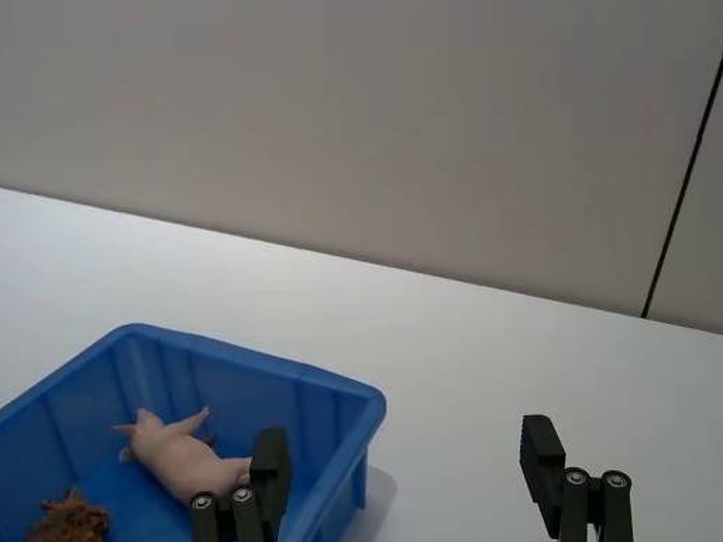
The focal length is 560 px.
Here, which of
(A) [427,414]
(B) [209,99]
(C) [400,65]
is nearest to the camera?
(A) [427,414]

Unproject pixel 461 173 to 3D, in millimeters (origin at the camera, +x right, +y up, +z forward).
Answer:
(90, 87, 498)

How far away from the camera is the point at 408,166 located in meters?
0.515

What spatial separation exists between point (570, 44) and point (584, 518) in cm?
38.2

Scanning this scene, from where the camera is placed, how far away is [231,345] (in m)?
0.332

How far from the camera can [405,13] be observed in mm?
458

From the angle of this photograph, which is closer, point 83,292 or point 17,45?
point 83,292

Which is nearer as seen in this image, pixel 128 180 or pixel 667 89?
pixel 667 89

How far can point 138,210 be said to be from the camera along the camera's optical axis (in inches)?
26.09

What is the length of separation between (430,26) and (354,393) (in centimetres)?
31.4

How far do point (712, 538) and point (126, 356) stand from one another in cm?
35.7

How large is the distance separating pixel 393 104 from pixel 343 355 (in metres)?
0.225

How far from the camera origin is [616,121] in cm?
42.8

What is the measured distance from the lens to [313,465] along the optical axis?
330 mm

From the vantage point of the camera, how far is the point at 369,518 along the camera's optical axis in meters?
0.309

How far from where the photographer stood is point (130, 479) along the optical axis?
327mm

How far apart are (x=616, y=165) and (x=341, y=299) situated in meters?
0.259

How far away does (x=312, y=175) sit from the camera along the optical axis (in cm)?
55.9

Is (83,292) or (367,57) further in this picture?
(83,292)

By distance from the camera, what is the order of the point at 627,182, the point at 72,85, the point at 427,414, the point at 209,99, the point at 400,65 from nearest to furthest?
the point at 427,414, the point at 627,182, the point at 400,65, the point at 209,99, the point at 72,85

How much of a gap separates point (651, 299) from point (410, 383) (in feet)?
0.781

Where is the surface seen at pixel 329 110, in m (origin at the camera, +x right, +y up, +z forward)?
(-0.029, 0.148, 0.521)

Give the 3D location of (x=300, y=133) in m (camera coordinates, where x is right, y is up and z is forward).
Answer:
(-0.057, 0.132, 0.542)
